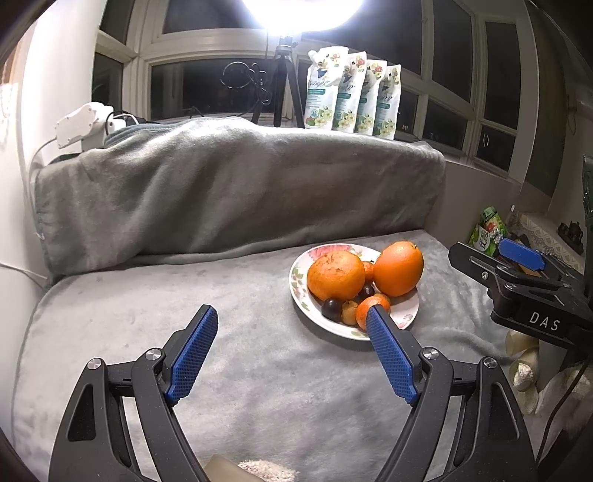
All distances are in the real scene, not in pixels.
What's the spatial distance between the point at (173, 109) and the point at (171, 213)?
34.1 inches
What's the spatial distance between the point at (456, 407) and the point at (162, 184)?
18.0 inches
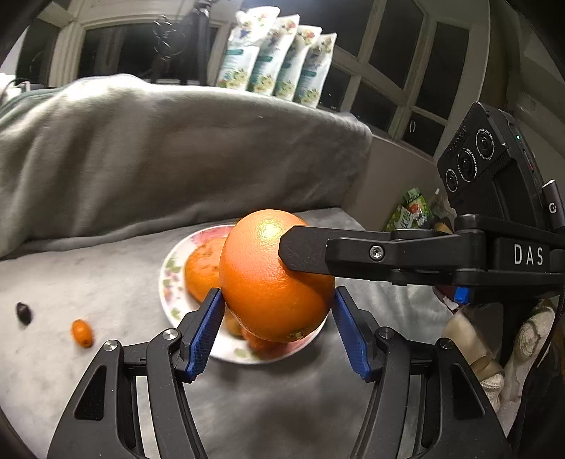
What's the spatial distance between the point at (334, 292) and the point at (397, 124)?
79.1 inches
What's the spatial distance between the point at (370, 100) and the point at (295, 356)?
66.6 inches
